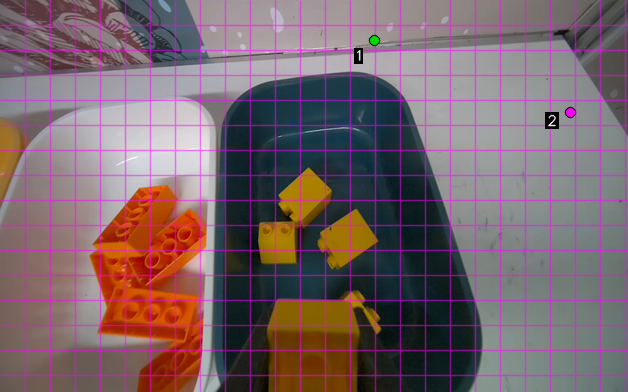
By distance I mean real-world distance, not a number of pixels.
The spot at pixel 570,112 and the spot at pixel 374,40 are 26 cm apart.
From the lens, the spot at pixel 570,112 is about 27 cm away.
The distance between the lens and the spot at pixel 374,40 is 34 cm.
